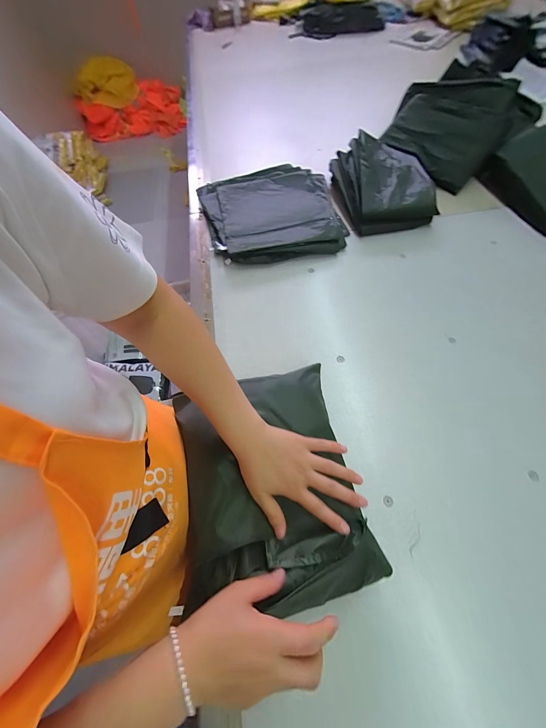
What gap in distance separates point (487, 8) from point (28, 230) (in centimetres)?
286.3

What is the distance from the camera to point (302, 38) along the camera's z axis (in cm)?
143.7

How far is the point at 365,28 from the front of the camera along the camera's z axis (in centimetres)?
151.2

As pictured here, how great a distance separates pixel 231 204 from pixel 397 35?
1827mm

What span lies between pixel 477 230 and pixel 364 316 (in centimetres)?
38.7

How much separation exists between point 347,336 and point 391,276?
19.1 centimetres

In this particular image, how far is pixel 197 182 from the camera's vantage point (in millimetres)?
824

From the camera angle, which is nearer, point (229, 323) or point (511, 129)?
point (229, 323)

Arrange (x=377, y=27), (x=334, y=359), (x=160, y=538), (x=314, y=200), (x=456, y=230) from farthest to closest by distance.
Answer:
(x=377, y=27) > (x=314, y=200) > (x=456, y=230) > (x=334, y=359) > (x=160, y=538)

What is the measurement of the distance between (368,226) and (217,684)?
0.812m

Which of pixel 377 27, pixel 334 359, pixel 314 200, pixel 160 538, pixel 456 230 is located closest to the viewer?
pixel 160 538

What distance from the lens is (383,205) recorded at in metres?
0.675

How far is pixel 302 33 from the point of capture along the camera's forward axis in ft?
4.605

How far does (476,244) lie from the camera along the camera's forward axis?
2.129ft

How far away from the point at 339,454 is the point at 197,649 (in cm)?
23.9

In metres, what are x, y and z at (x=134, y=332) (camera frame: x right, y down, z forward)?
(-0.148, -0.034, 0.288)

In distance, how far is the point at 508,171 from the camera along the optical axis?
2.555ft

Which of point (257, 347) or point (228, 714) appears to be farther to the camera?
point (257, 347)

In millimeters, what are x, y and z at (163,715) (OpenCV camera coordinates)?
(-84, 271, 212)

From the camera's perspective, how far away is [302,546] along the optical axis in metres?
0.319

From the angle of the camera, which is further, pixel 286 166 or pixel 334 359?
pixel 286 166

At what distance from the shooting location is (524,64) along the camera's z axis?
117.6 centimetres

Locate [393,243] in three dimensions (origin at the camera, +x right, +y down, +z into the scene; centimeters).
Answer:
(29.3, -29.3, 67.0)
